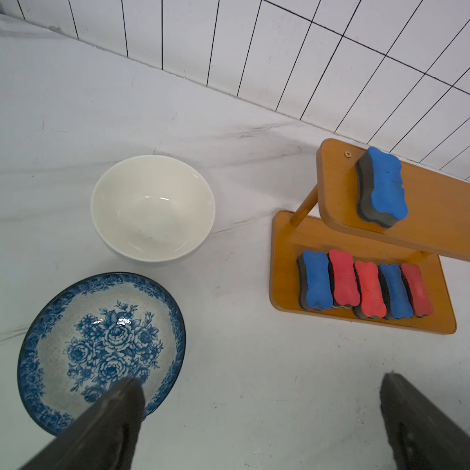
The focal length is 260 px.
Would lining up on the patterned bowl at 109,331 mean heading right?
no
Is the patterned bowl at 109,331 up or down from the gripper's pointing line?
down
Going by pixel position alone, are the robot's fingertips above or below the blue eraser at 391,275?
below
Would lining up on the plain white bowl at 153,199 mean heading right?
no
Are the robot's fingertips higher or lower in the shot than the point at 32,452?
higher
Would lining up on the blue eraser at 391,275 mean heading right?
yes
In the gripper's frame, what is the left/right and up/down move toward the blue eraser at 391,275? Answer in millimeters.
right: 188 mm; down: 120 mm
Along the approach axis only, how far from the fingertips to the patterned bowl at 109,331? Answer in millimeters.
approx. 126 mm
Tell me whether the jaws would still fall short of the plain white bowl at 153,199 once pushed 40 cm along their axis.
no
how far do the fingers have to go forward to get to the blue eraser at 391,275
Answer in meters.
approx. 0.239 m
